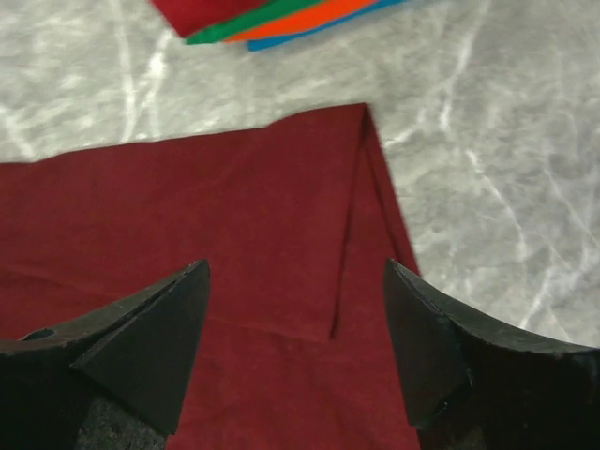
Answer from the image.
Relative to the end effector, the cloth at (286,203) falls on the left.
